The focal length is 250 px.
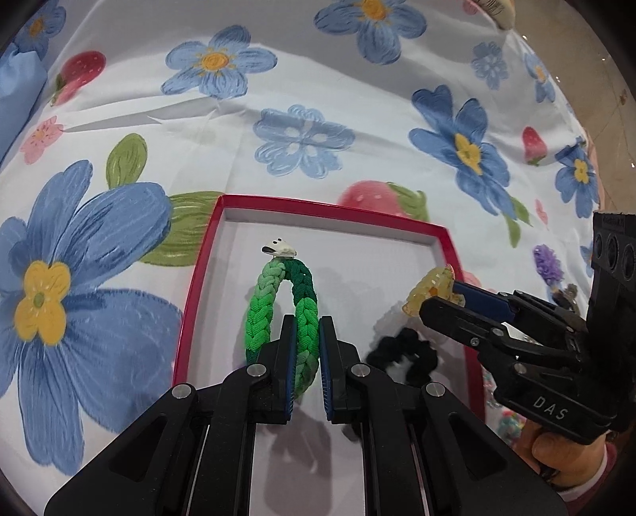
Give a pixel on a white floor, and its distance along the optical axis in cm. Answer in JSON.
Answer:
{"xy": [262, 183], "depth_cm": 22.5}

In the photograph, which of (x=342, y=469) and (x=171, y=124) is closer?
(x=342, y=469)

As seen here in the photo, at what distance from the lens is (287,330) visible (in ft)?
0.35

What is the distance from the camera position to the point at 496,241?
0.850 ft

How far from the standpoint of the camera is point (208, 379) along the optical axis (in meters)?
0.14

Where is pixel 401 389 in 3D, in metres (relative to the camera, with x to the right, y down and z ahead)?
(0.032, 0.043, 0.070)

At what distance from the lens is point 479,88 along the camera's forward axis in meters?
0.29

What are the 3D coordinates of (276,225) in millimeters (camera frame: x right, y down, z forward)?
(-25, -30, 205)

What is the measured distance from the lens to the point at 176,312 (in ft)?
0.48

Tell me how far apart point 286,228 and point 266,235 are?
19mm

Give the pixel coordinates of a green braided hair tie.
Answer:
(264, 305)

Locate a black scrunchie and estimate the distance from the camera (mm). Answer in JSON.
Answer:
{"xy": [405, 353], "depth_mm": 148}

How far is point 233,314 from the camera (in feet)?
0.53

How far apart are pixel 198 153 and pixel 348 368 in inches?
9.00

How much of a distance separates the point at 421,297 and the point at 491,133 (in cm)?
48.2

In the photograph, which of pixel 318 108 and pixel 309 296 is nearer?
pixel 309 296

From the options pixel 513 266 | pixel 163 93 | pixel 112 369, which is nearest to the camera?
pixel 112 369

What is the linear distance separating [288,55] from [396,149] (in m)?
0.19

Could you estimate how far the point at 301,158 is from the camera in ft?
0.81

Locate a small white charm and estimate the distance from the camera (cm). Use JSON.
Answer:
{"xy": [279, 247], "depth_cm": 14.0}

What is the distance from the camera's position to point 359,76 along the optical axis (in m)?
0.28
